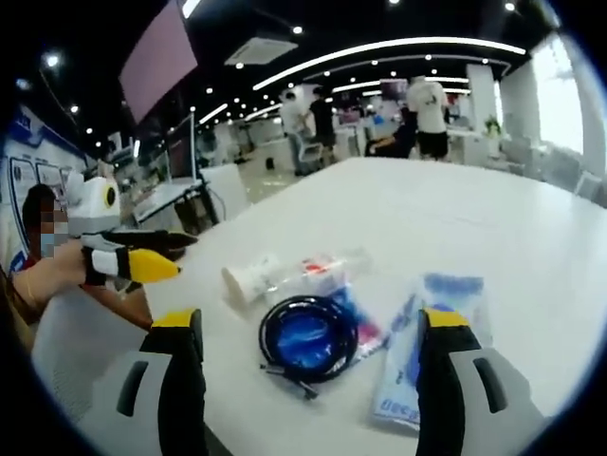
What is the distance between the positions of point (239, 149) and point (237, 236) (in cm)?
462.6

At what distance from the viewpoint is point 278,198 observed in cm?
71.6

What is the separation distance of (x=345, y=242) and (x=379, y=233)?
0.251 ft

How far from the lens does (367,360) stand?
7.05 inches

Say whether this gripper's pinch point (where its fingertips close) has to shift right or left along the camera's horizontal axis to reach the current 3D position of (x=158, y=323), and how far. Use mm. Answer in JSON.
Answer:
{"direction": "left", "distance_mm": 87}

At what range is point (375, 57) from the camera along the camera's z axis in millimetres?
3388

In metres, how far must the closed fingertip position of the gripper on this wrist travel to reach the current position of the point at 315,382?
0.104

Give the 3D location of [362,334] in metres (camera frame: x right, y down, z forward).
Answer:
(0.065, 0.132, 0.207)

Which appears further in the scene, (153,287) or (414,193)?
(414,193)

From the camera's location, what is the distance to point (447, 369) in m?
0.048

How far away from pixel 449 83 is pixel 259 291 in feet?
19.748

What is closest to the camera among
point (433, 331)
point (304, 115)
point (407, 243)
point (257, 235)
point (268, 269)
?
point (433, 331)

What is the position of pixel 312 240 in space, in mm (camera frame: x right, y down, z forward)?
(10, 35, 422)

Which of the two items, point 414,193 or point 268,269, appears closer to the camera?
point 268,269

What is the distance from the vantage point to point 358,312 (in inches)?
8.54

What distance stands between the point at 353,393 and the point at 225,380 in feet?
0.491

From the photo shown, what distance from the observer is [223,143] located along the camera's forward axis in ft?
13.943

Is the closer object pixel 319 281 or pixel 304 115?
pixel 319 281

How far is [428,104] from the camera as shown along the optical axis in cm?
176.9

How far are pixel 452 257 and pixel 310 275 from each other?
9.85 inches

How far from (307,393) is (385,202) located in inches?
19.13

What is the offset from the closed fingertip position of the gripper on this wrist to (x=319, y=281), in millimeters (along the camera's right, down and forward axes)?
(4, 20, 128)

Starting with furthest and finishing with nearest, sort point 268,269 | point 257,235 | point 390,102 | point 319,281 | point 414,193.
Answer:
point 390,102
point 414,193
point 257,235
point 268,269
point 319,281

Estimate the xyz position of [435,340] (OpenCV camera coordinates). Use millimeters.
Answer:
(57, 51, 64)

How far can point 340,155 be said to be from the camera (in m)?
3.509

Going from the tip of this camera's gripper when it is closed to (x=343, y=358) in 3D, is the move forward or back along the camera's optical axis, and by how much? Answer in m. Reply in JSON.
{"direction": "forward", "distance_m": 0.046}

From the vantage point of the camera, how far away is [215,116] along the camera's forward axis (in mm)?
4008
